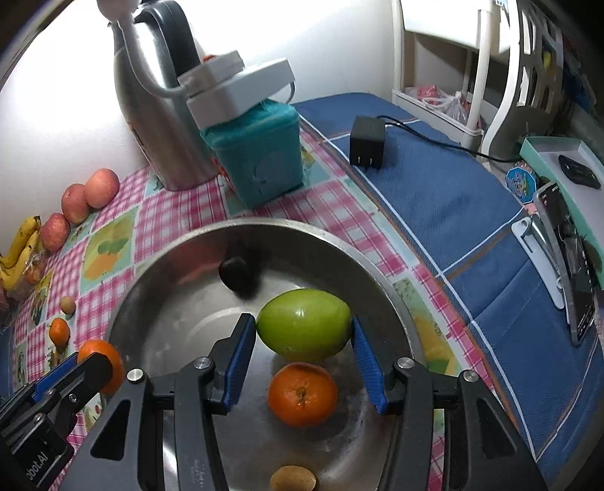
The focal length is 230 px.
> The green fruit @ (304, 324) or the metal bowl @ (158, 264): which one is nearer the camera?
green fruit
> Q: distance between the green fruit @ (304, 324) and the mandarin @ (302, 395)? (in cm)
3.8
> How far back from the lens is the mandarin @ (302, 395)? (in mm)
105
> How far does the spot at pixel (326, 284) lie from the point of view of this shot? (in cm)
16.1
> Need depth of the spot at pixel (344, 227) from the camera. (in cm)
19.9
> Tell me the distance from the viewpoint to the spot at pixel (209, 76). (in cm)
11.8
